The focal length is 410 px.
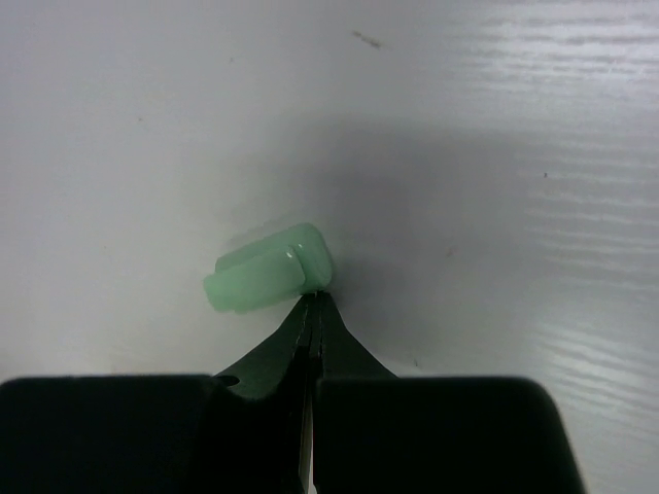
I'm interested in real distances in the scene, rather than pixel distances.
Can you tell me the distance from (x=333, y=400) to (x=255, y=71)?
13.0 cm

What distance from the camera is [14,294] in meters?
0.211

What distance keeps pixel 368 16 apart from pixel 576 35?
57 millimetres

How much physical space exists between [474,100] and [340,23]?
47 millimetres

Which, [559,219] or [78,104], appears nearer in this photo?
[559,219]

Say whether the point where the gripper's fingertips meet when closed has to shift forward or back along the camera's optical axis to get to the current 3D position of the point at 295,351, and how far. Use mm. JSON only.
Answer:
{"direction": "back", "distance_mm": 59}

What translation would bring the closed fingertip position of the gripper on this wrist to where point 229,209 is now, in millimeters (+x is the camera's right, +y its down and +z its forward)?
(-34, -35, 6)

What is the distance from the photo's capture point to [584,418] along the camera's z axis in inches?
5.18

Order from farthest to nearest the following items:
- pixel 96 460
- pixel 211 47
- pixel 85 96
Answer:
pixel 85 96 → pixel 211 47 → pixel 96 460

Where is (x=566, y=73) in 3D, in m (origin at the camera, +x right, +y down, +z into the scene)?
(0.064, -0.048, 0.109)

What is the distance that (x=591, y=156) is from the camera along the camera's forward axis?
0.368ft

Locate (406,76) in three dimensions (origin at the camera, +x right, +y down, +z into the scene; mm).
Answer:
(23, -53, 123)

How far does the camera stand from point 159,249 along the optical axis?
0.562 feet

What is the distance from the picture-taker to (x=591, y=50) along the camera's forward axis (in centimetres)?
10.6

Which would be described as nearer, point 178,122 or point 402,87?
point 402,87

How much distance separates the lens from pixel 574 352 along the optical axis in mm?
127

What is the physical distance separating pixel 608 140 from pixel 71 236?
0.212 meters

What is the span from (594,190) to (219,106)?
124 millimetres

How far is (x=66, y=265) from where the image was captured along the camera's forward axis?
193mm

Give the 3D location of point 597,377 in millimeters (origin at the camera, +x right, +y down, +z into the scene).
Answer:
(84, 40, 127)

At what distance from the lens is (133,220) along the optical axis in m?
0.172

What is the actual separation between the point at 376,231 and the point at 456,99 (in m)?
0.048

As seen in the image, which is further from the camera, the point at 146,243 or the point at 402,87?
the point at 146,243

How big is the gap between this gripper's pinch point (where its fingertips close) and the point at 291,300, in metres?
0.012

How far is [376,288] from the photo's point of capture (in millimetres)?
144

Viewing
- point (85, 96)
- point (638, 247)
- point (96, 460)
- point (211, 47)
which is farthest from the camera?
point (85, 96)

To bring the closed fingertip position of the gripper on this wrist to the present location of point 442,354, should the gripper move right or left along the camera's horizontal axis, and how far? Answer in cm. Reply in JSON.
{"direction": "right", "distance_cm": 4.4}
